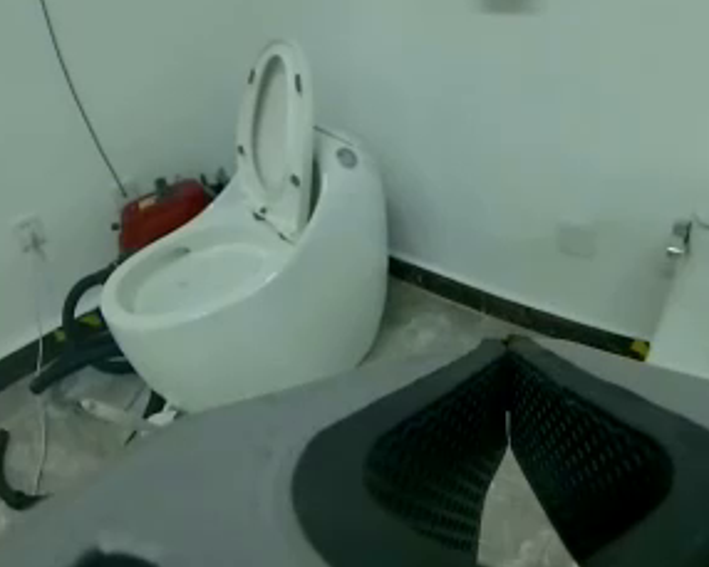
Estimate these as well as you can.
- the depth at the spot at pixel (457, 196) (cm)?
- About 95.7 cm.
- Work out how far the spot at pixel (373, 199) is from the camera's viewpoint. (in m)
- 0.835 m from the camera.
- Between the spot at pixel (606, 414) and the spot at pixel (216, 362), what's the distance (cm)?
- About 79.3 cm apart.
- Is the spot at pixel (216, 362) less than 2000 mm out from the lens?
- Yep.
